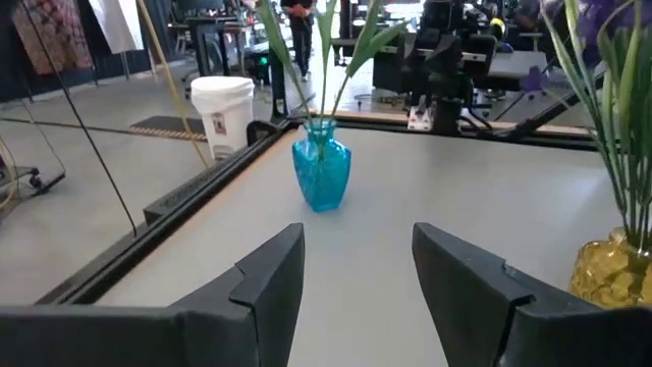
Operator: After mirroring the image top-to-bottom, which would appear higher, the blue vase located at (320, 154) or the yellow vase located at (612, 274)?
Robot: the yellow vase
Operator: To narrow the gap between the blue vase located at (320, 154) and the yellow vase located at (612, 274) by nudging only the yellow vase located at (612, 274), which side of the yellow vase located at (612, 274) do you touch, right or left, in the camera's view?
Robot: right
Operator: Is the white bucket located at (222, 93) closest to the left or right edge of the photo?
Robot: left
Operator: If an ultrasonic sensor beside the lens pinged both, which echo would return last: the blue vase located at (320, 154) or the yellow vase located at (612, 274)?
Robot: the blue vase
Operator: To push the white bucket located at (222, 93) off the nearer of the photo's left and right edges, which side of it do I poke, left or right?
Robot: right
